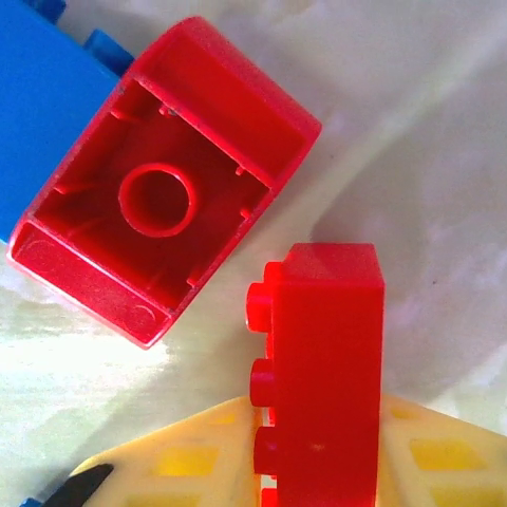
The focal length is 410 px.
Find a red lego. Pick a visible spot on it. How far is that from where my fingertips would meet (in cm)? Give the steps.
Where the fingertips would meet: at (312, 415), depth ≈ 9.3 cm
Red lego: at (198, 139), depth ≈ 7.5 cm
Forward = object depth − fingertip depth = 7.5 − 9.3 = -1.8 cm
Right of the fingertips ≈ -2.1 cm
Down from the fingertips ≈ -5.7 cm
Distance = √(forward² + right² + down²) = √((-1.8)² + (-2.1)² + (-5.7)²) = 6.3 cm
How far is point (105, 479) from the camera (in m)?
0.060
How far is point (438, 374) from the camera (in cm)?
11.5
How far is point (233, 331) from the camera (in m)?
0.104
